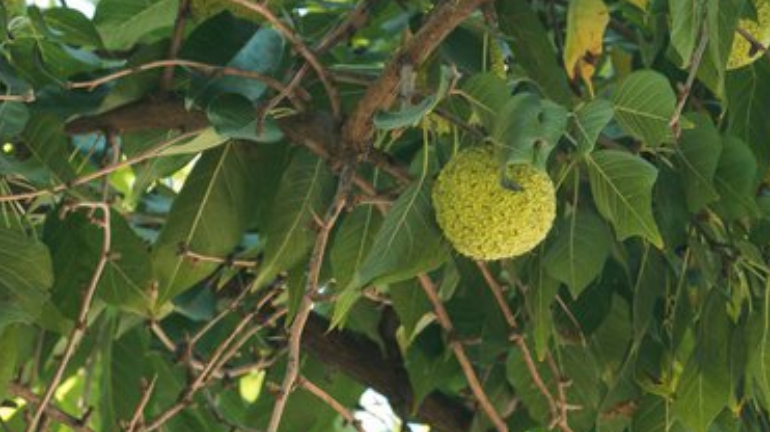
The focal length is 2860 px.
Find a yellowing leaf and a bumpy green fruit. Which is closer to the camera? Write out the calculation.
Yellowing leaf: pixel (584, 32), depth ≈ 253.3 cm
Bumpy green fruit: pixel (492, 206), depth ≈ 228.6 cm
Compare the depths: 228.6 < 253.3
Closer: bumpy green fruit
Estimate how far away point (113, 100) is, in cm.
253.4
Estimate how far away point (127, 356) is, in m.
3.014
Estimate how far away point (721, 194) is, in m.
2.465
